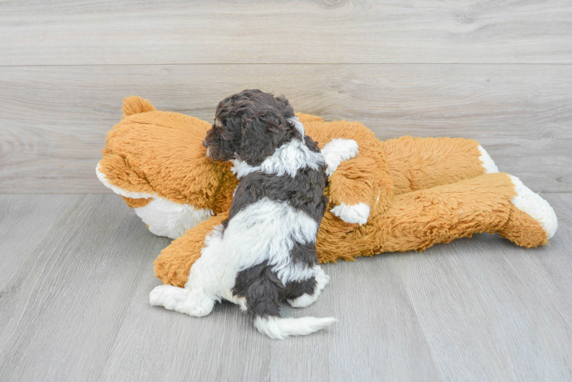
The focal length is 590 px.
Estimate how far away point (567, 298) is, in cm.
73.9
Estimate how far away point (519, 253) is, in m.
0.825
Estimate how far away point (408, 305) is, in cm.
72.4
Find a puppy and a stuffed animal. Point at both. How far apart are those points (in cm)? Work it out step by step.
Puppy: at (261, 219), depth ≈ 67.5 cm
Stuffed animal: at (355, 191), depth ≈ 75.0 cm
Offset across the image ≈ 12.1 cm
Depth offset = 75.0 - 67.5 = 7.5 cm
Distance = √(offset across the image² + depth offset²) = √(12.1² + 7.5²) = 14.2 cm
